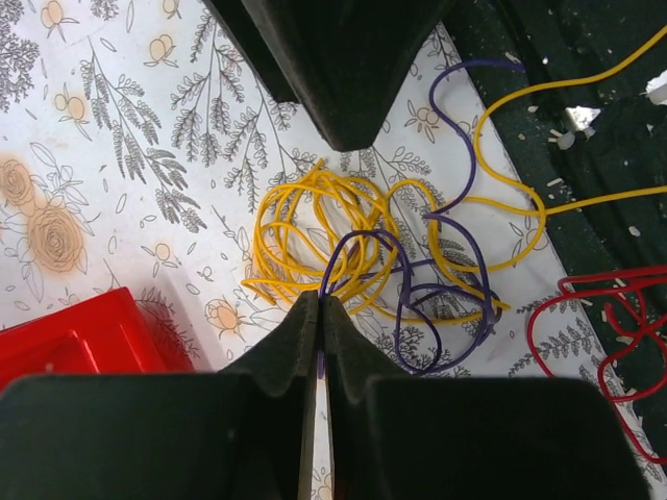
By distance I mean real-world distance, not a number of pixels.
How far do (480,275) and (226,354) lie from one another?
13.3 cm

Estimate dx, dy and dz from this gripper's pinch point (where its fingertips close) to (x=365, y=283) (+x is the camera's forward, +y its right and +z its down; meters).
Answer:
(0.030, 0.019, -0.005)

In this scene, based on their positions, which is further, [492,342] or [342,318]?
[492,342]

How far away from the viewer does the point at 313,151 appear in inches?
7.08

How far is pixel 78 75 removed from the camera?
210 millimetres

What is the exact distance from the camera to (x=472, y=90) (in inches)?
6.12

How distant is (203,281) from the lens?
0.21 metres

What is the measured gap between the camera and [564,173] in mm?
156

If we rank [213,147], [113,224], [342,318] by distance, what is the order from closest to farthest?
[342,318], [213,147], [113,224]

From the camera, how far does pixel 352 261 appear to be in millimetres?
180

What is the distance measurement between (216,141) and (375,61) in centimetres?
12.6

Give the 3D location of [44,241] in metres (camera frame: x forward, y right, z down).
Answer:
(0.241, -0.168, -0.008)

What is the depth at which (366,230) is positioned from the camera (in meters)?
0.17

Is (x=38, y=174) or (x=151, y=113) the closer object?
(x=151, y=113)

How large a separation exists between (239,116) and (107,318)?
112mm

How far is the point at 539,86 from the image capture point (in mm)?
152

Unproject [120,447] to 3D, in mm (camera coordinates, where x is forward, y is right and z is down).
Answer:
(30, -15, 14)

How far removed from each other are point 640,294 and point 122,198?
242 mm

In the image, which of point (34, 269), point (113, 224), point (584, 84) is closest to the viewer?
point (584, 84)

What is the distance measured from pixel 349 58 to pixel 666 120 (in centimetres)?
13.1

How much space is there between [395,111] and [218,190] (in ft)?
0.30

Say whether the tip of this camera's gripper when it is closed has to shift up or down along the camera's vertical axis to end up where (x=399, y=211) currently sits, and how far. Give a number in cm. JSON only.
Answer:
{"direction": "up", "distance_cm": 3.6}

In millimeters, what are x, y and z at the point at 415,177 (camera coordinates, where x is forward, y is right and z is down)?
(169, 37, -31)

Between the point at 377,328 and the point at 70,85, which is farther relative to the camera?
the point at 70,85

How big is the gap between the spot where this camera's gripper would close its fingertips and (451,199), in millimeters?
68

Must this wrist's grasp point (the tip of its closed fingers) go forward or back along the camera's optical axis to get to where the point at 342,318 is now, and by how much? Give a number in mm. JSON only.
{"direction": "back", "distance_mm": 36}

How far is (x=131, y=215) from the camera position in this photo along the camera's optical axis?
0.712ft
